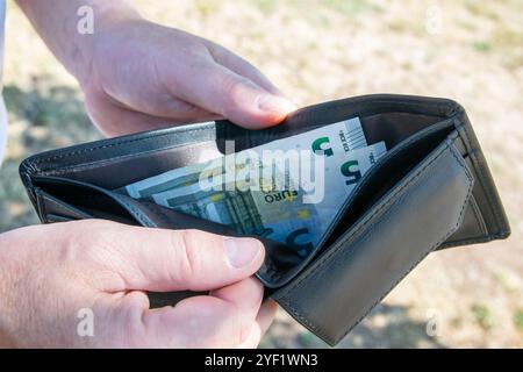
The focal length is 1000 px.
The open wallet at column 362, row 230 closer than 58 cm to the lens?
yes
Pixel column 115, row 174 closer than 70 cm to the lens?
yes
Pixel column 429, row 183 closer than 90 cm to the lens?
yes
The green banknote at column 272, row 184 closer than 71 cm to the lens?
yes
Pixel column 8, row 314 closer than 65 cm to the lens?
yes
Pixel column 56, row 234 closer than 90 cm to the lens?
yes
